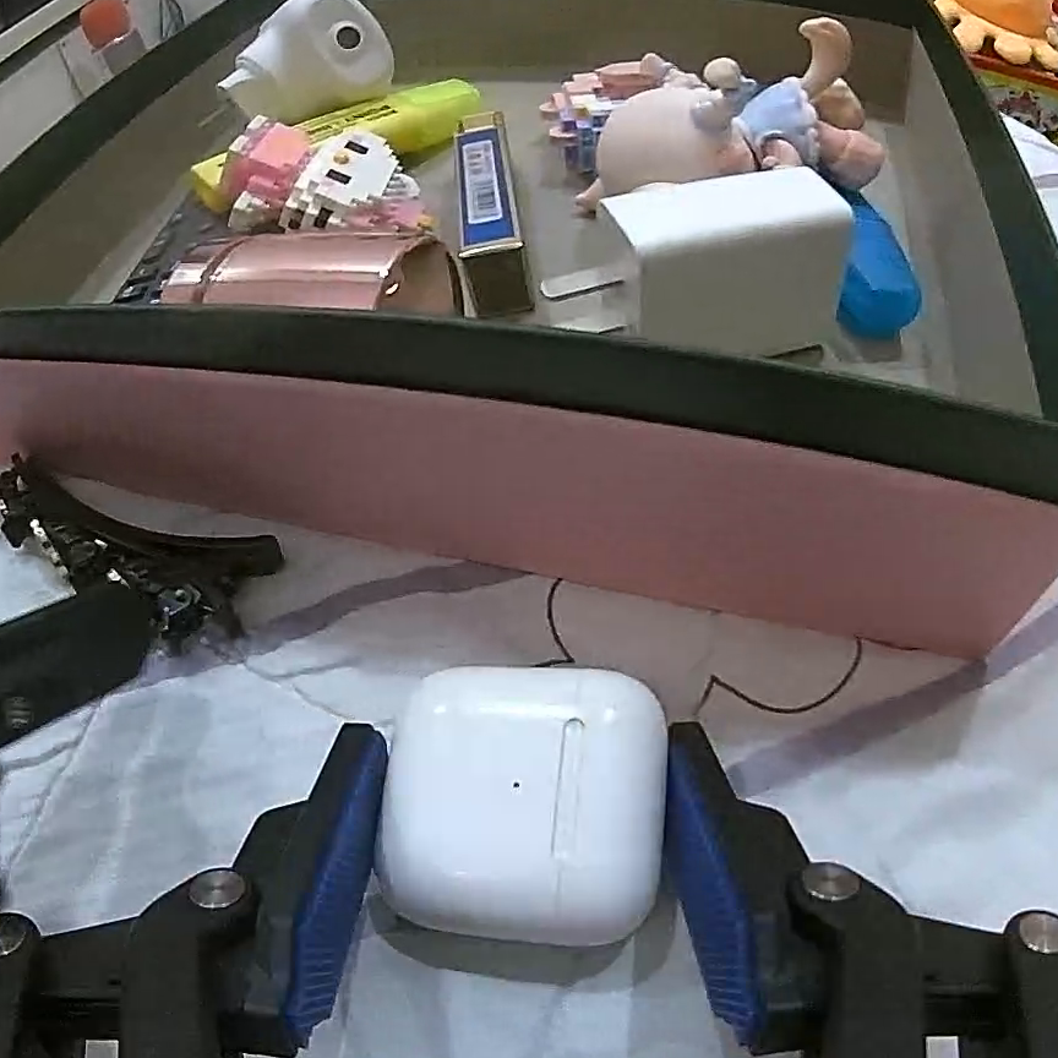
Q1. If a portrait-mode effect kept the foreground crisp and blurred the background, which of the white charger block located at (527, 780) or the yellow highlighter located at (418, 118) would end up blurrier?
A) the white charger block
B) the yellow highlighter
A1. B

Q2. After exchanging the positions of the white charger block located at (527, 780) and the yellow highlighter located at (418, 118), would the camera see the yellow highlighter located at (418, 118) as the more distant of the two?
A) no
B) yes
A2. A

